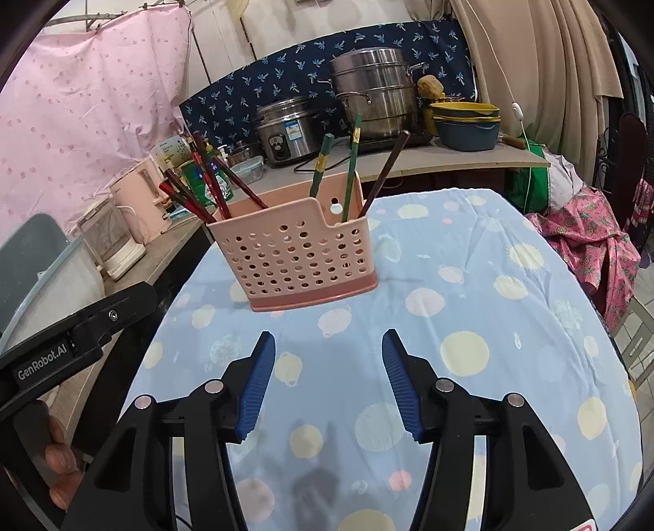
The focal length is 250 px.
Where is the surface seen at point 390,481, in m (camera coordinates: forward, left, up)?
(0.156, -0.052, -0.174)

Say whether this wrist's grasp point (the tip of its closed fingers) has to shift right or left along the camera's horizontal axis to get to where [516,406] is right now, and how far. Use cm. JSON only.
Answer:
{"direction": "right", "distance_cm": 6.1}

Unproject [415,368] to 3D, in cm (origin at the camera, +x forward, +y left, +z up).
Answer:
(8.8, -3.3, -3.6)

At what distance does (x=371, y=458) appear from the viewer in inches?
6.97

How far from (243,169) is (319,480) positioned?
92.9cm

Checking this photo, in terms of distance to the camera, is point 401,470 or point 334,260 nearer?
point 401,470

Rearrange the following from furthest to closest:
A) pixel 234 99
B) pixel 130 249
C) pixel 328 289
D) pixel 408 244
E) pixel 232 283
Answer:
pixel 234 99, pixel 130 249, pixel 232 283, pixel 408 244, pixel 328 289

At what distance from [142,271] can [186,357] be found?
342 millimetres

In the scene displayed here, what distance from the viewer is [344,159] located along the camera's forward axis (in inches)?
29.98

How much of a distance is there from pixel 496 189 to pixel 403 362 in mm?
864

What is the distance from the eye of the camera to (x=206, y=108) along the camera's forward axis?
0.990 m

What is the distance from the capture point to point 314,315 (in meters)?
0.323

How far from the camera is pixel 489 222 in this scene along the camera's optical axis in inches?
15.11

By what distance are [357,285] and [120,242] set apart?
72.2cm

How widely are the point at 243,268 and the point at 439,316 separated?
0.807ft

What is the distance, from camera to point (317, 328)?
30.5cm

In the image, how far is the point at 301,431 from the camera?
0.698 ft

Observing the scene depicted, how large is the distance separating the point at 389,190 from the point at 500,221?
0.381 m

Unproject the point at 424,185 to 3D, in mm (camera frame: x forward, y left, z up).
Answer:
(717, -299, 278)

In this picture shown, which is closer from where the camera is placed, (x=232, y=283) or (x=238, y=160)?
(x=232, y=283)

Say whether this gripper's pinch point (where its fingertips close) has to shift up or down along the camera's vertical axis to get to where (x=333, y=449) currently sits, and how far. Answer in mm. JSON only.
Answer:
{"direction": "down", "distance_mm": 123}

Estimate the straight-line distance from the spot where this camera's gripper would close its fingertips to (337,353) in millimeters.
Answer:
151

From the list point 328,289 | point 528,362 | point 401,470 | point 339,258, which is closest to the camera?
point 401,470

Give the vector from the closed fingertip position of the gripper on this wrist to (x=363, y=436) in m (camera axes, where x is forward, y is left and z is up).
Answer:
(0.066, -0.030, -0.110)

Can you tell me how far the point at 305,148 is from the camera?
0.879 metres

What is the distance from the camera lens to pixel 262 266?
30.7 centimetres

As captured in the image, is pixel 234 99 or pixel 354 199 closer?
pixel 354 199
